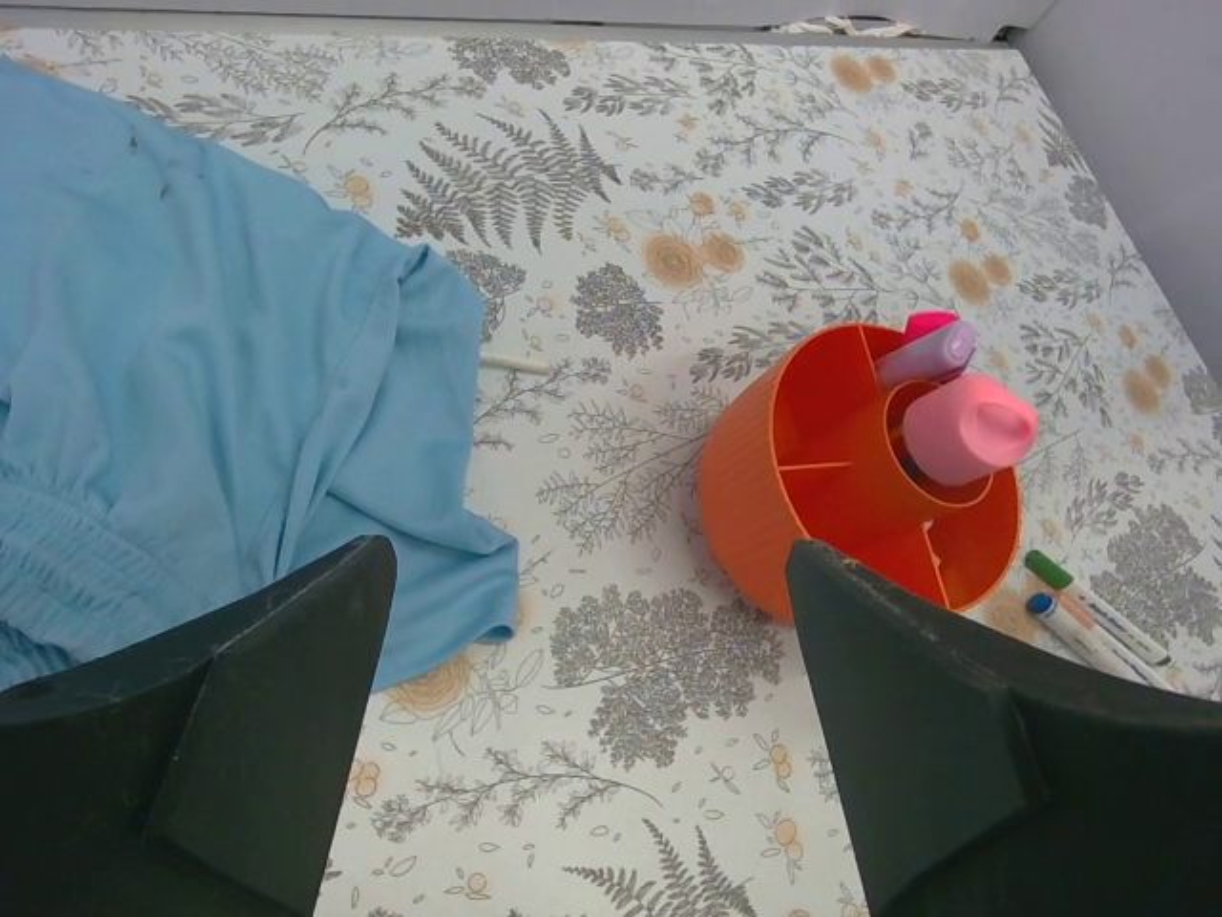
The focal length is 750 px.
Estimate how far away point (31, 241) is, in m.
0.318
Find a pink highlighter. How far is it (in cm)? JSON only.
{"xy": [969, 430], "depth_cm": 29.7}
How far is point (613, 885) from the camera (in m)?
0.335
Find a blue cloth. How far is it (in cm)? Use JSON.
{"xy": [239, 371], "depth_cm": 33.3}
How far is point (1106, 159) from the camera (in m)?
0.722
